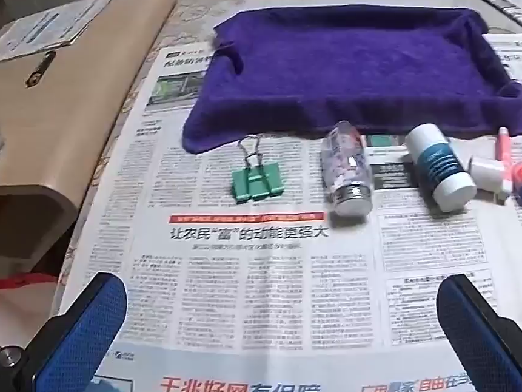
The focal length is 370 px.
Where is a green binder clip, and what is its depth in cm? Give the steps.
Pixel: (256, 182)
Edge pixels: (234, 172), (276, 163)
Size in the image = √((276 − 234)² + (172 − 163)²) = 43 px
Real size ≈ 3.6 cm
Depth = focal length × real size ÷ size in the image = 370 × 3.6 ÷ 43 = 31.0 cm
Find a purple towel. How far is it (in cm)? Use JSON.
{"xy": [390, 70], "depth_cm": 41.2}
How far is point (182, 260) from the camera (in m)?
0.285
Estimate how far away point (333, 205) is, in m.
0.306
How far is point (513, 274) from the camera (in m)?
0.244
